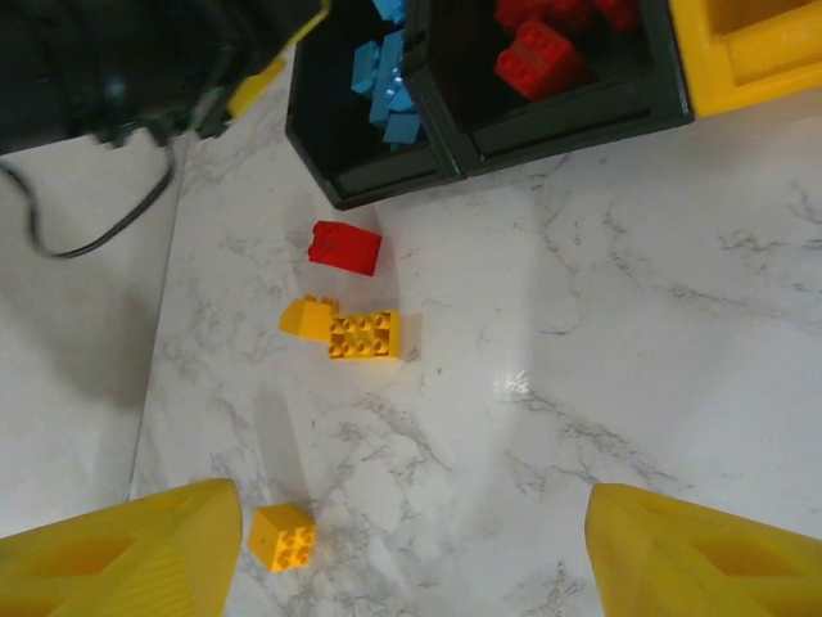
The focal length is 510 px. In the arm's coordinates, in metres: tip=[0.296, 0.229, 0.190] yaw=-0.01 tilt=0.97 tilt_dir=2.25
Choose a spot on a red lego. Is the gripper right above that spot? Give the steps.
Red lego: at (344, 247)
Spot straight below the gripper: (694, 473)
Offset right in the image ≈ -0.196 m
Offset up in the image ≈ 0.147 m
Image right, in the arm's axes = (cos(yaw), sin(yaw)) = (cos(-0.01), sin(-0.01)) = (1.000, -0.010)
Image up, in the arm's axes = (-sin(yaw), cos(yaw)) = (0.010, 1.000)
Move = offset right × image right + offset up × image up = -0.196 × (1.000, -0.010) + 0.147 × (0.010, 1.000) = (-0.195, 0.149) m
Goal = tip + move = (0.296, 0.229) + (-0.195, 0.149) = (0.101, 0.378) m
Distance to move = √((-0.195)² + 0.149²) = 0.245 m
Lined up (within 0.02 m)? 0.245 ≥ 0.02, so no
